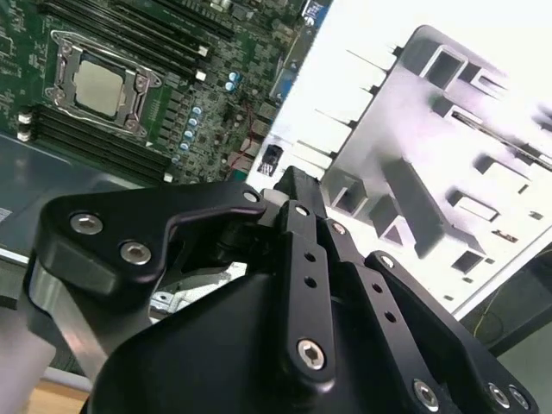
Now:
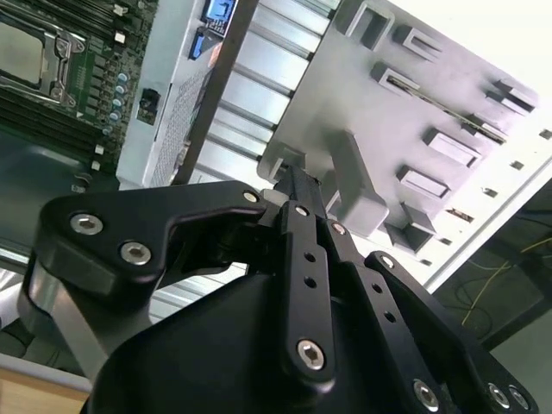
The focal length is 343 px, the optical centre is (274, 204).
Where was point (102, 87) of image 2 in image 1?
[174, 119]
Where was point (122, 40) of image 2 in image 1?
[202, 78]
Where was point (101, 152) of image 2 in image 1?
[169, 180]
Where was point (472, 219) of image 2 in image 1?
[516, 240]
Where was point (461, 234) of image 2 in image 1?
[504, 254]
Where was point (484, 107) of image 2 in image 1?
[538, 137]
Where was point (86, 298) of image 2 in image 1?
on the gripper
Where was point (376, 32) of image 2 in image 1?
[447, 72]
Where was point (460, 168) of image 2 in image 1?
[511, 195]
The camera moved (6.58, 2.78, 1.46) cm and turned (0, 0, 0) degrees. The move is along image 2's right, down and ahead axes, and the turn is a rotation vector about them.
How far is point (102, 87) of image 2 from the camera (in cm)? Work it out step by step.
Same point in image 1: (174, 119)
Lens distortion: small
Without the rotation = (174, 119) rotated by (0, 0, 0) degrees = (174, 119)
Disparity in x = 174 - 102 = 72 px
Pixels from centre = 174 - 274 = -100 px
Depth = (focal length * move right - pixels from centre * move ahead) / disparity = (343 * 6.58 - (-100) * 1.46) / 72 = (2256.94 - (-146)) / 72 = 2402.94 / 72 = 33.4 cm
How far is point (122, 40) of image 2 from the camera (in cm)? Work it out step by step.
Same point in image 1: (202, 78)
Lens distortion: small
Without the rotation = (202, 78) rotated by (0, 0, 0) degrees = (202, 78)
Disparity in x = 202 - 122 = 80 px
Pixels from centre = 202 - 274 = -72 px
Depth = (focal length * move right - pixels from centre * move ahead) / disparity = (343 * 6.58 - (-72) * 1.46) / 80 = (2256.94 - (-105.12)) / 80 = 2362.06 / 80 = 29.5 cm
